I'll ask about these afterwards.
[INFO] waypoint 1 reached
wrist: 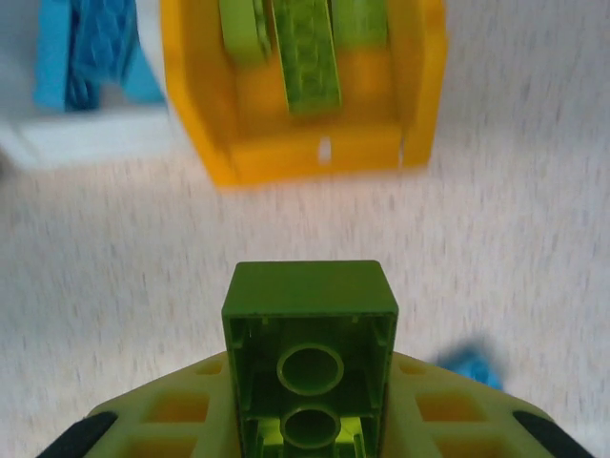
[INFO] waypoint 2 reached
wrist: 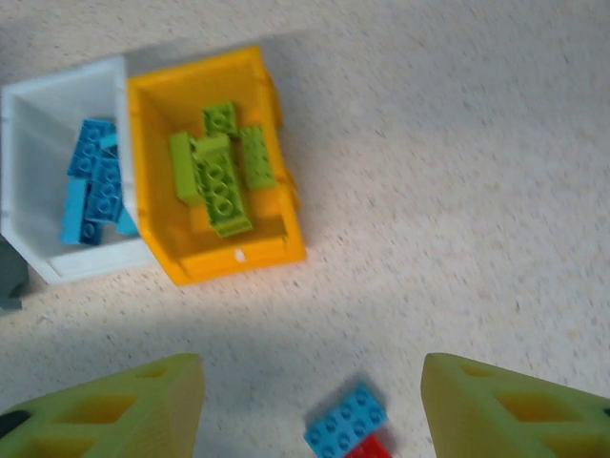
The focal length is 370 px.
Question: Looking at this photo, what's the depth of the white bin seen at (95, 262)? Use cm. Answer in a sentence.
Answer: Seen from the camera, the white bin seen at (95, 262) lies at a depth of 33.3 centimeters.

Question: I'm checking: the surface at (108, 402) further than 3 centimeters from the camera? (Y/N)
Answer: Y

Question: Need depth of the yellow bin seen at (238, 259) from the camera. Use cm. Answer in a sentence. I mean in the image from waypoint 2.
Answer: From where the picture was taken, the yellow bin seen at (238, 259) is about 31.5 centimeters away.

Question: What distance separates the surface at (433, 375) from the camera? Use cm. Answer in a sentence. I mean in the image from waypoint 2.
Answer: Looking through the camera, the surface at (433, 375) is about 8.6 centimeters away.

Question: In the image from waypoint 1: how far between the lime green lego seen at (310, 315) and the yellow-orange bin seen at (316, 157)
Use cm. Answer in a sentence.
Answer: In the real scene, the lime green lego seen at (310, 315) and the yellow-orange bin seen at (316, 157) are separated by 14.3 centimeters, point to point.

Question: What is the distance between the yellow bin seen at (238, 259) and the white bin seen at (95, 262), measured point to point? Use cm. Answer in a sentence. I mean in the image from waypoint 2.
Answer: The straight-line distance between the yellow bin seen at (238, 259) and the white bin seen at (95, 262) is 13.3 centimeters.

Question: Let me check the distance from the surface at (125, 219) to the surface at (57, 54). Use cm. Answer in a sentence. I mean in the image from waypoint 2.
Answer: The segment joining the surface at (125, 219) and the surface at (57, 54) has a length of 25.3 centimeters.

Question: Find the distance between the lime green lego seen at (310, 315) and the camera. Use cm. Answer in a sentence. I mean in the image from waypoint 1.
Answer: The camera sees the lime green lego seen at (310, 315) at a depth of 6.6 centimeters.

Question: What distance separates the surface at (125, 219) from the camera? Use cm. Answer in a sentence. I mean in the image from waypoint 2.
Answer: From the lens, the surface at (125, 219) is about 34.3 centimeters away.

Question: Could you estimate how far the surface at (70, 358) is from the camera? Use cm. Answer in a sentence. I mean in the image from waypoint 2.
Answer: By my estimate, the surface at (70, 358) is 35.8 centimeters from the camera.

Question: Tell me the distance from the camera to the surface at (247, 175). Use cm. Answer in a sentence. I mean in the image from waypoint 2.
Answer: Measured from the camera, the surface at (247, 175) is 35.7 centimeters away.

